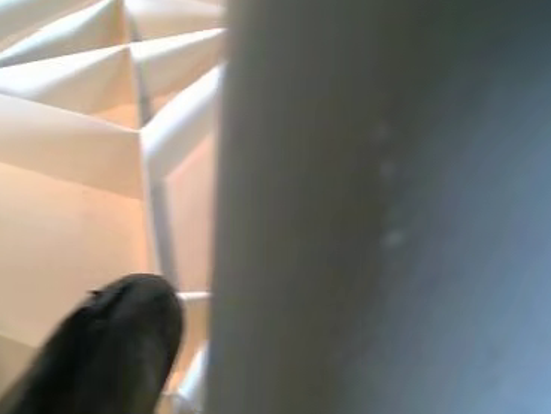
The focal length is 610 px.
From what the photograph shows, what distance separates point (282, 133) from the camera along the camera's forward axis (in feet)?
0.17

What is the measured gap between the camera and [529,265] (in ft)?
0.17

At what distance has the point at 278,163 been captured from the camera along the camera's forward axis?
52 mm

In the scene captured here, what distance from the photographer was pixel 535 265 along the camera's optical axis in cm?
5.1

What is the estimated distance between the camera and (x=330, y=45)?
47mm

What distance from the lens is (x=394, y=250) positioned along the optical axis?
0.170 feet

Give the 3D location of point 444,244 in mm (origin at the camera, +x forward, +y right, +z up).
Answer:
(51, 14, -3)

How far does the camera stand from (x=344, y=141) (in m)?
0.05

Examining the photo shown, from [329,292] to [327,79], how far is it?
0.02 m

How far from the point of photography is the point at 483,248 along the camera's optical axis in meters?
0.05

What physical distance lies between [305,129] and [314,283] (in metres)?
0.01

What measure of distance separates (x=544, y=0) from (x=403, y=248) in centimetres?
2.2

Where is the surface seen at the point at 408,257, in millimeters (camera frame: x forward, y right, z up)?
(52, 11, -4)

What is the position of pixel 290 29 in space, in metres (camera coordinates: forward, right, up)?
(0.047, 0.001, 0.014)

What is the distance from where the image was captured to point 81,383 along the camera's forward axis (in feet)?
0.23

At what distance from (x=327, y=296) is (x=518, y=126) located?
2.2cm
